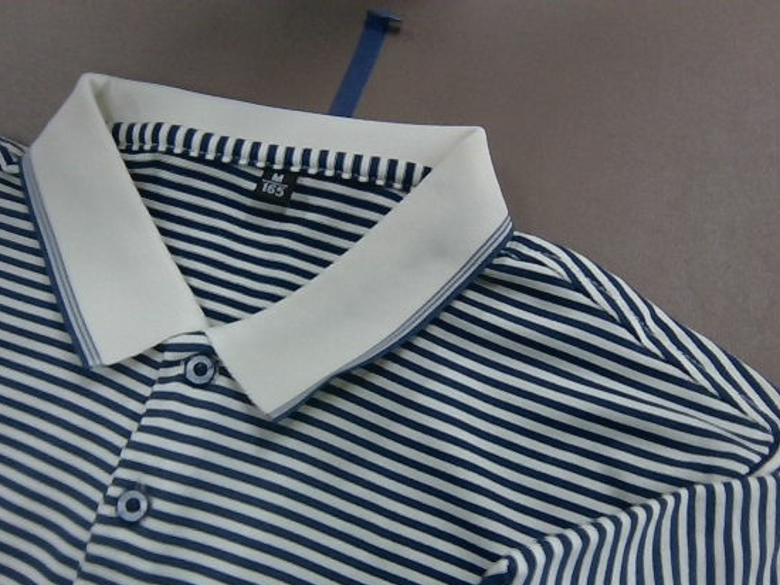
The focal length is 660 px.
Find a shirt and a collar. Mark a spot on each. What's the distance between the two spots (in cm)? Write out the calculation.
Shirt: pixel (294, 419), depth ~ 23.0 cm
Collar: pixel (126, 298), depth ~ 23.9 cm
Offset across the image ~ 7.6 cm
Depth offset = 23.9 - 23.0 = 0.9 cm
Distance = sqrt(offset across the image**2 + depth offset**2) = sqrt(7.6**2 + 0.9**2) = 7.7 cm
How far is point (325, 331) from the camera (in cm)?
23.0
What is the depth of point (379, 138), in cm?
25.3
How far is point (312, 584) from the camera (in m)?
0.21
